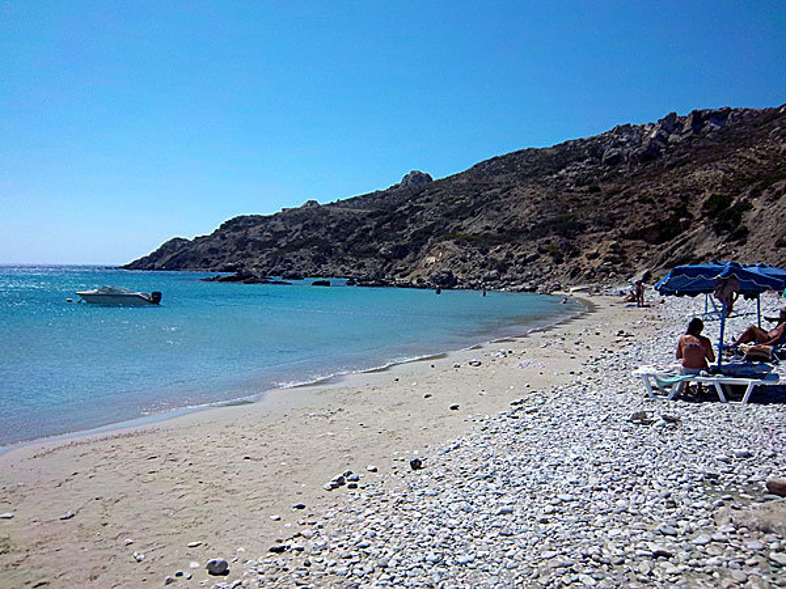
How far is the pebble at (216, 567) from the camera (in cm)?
497.9
